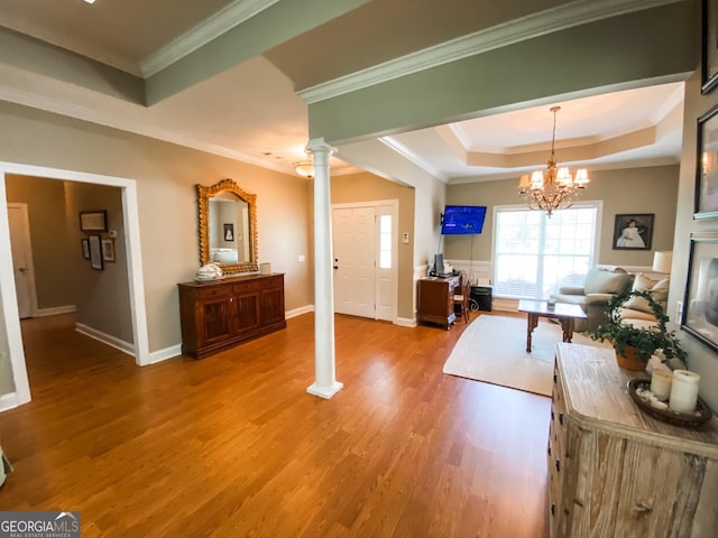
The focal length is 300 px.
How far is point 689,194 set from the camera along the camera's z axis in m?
1.39

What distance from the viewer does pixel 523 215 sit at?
588 centimetres

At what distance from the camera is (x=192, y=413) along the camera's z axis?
2598 millimetres

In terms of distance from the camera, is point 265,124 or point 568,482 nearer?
point 568,482

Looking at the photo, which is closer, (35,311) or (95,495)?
(95,495)

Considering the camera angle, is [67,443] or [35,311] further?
[35,311]

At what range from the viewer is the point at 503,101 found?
178cm

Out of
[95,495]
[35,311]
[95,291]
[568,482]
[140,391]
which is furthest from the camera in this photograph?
[35,311]

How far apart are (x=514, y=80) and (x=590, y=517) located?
2127 mm

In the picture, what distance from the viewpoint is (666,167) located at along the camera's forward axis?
15.7 ft

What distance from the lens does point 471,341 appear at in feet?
14.0

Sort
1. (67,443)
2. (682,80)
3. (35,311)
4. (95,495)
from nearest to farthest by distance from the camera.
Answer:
1. (682,80)
2. (95,495)
3. (67,443)
4. (35,311)

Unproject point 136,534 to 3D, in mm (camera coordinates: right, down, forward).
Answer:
(-1137, 1354, 1531)

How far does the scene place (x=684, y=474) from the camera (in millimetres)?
1018

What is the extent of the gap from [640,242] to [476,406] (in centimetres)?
464

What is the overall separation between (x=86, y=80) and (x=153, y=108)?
46 centimetres

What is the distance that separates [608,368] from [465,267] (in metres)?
5.02

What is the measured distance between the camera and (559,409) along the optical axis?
1.54 meters

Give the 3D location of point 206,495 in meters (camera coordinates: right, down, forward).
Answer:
(-0.90, 1.34, 1.77)

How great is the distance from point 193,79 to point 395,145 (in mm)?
2439

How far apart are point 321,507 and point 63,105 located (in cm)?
399

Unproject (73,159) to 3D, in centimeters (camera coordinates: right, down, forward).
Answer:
(-279, -107, 293)

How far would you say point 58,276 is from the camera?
5.85 m
